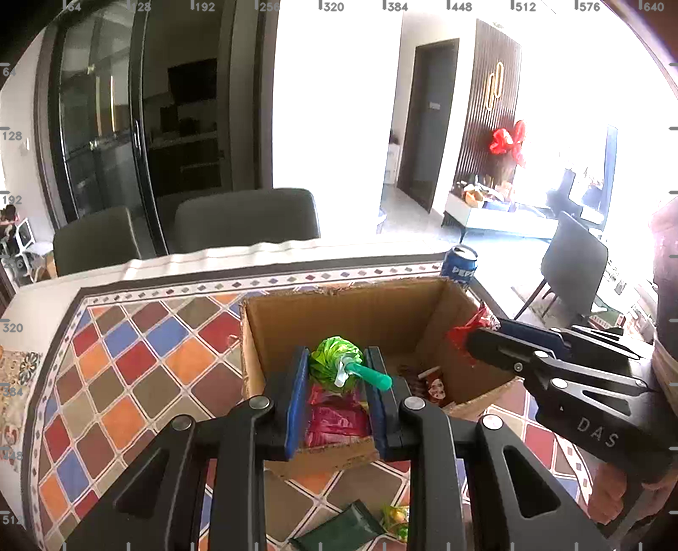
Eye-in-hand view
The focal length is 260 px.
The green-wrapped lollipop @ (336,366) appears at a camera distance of 4 inches.
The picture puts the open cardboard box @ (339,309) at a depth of 11 inches.
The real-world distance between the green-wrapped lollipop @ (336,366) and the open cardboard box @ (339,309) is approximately 6 inches.
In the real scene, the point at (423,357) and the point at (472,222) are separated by 85 inches, point to point.
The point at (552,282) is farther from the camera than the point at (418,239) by 16 inches.
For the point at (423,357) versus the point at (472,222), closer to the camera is the point at (423,357).
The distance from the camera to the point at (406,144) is 117 inches.
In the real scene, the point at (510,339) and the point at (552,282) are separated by 58 inches, point to point.
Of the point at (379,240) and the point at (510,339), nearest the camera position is the point at (510,339).
